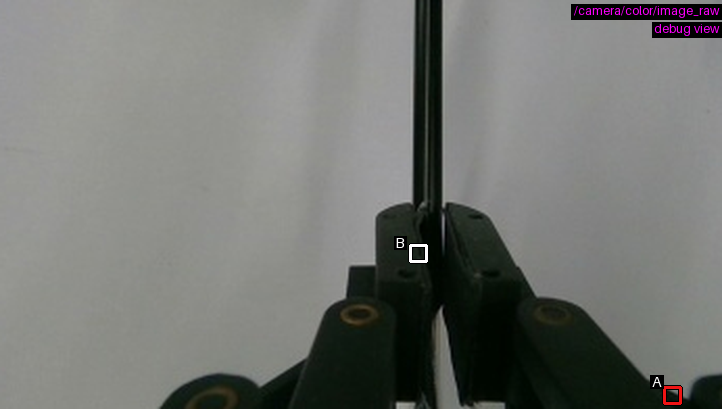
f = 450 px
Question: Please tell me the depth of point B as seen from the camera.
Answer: Point B sits about 8.4 centimetres away.

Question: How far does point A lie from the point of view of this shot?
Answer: 5.9 centimetres, roughly.

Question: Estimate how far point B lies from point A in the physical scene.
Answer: Best guess: 4.4 centimetres.

